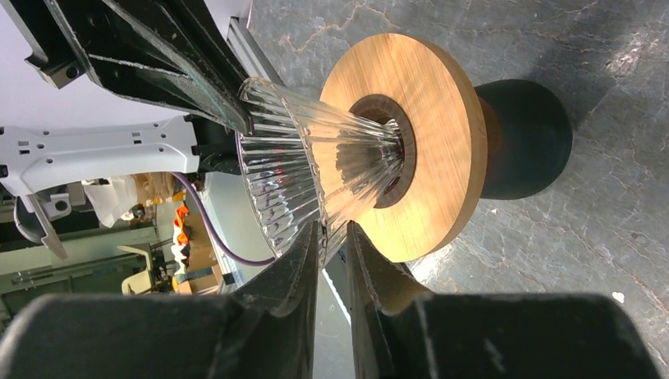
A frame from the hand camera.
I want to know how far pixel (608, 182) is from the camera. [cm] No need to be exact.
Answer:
22 cm
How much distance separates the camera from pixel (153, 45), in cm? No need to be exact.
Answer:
16 cm
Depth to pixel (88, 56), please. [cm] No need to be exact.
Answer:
17 cm
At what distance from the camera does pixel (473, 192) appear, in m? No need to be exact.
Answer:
0.15 m
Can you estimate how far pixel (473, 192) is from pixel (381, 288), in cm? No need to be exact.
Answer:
9 cm
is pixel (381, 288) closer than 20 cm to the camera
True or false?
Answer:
true
